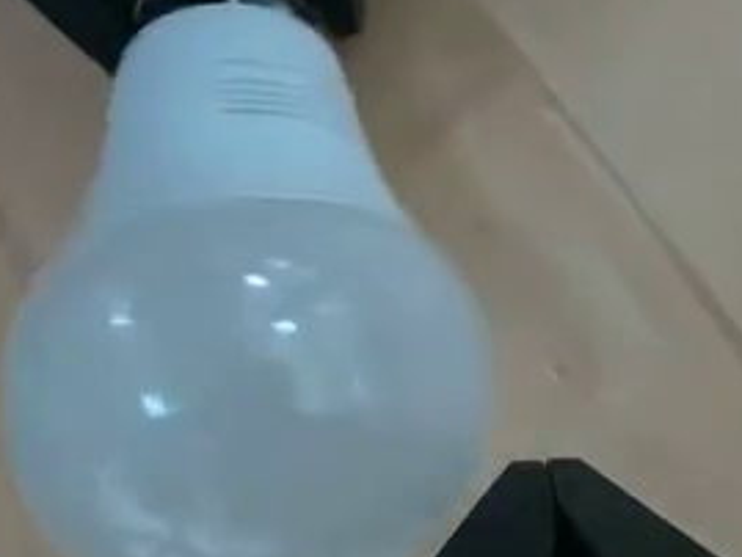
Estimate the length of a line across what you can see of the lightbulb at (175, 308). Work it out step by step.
Actual span ≈ 4.7 cm
Opposite edges: (7, 403), (384, 190)
Span in pixels = sqrt((384 - 7)^2 + (403 - 190)^2) = 433 px
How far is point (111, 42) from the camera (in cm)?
13.1
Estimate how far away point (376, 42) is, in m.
0.143
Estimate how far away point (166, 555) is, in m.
0.092
